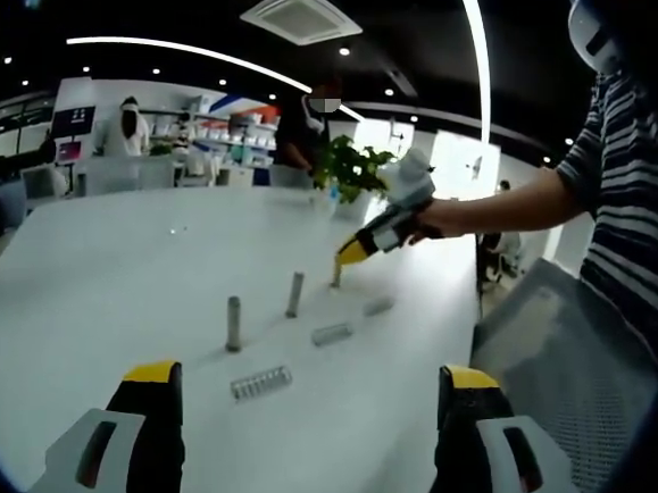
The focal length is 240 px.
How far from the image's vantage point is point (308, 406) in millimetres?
167

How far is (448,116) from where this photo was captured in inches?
151.86

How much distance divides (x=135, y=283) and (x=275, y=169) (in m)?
1.33

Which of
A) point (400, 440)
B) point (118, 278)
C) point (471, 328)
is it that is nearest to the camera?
point (400, 440)

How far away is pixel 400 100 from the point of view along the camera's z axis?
4.13 meters

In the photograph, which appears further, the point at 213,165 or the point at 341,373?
the point at 213,165

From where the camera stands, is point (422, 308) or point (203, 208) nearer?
point (422, 308)

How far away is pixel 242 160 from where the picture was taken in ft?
12.84

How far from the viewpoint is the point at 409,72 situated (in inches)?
121.58

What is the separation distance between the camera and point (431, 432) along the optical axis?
150 mm

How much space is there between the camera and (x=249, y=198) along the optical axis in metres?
0.97

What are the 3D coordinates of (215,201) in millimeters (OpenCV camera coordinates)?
(-418, -170, 810)

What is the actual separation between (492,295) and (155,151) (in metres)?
4.81

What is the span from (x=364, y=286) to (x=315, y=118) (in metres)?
1.29

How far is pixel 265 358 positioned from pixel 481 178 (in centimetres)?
502.4

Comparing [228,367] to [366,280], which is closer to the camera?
[228,367]

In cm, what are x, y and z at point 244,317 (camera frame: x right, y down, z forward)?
(-9.8, 8.3, 26.0)

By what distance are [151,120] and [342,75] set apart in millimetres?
3735

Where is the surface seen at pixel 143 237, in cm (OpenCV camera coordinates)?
(-37.9, -2.2, 38.8)

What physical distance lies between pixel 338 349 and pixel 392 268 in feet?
1.02

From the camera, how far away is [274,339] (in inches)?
9.38

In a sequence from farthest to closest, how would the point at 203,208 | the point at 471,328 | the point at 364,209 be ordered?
the point at 364,209 > the point at 203,208 > the point at 471,328

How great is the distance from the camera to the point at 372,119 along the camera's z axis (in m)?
5.10
